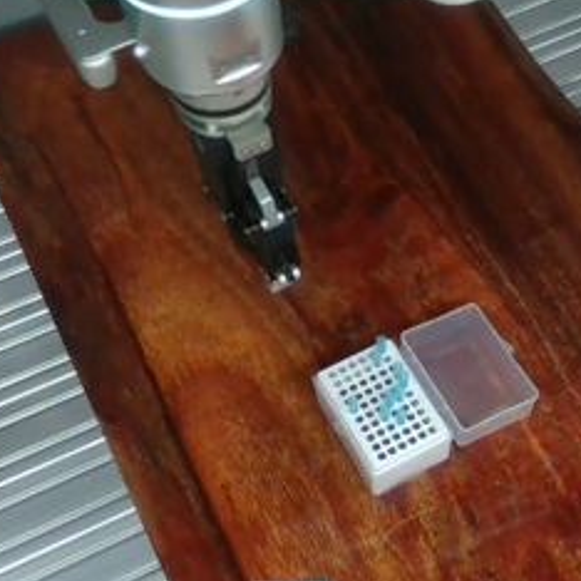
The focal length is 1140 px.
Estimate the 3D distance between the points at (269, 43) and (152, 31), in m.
0.08
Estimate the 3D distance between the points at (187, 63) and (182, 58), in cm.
0.5
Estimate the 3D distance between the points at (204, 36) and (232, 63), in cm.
3.1
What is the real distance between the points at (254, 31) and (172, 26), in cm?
5.0
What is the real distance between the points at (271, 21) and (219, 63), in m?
0.04
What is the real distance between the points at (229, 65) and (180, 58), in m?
0.03
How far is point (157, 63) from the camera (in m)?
0.73
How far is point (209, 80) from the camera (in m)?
0.73
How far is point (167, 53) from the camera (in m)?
0.71
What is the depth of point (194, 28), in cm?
69.1
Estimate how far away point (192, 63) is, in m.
0.72
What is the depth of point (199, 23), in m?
0.69
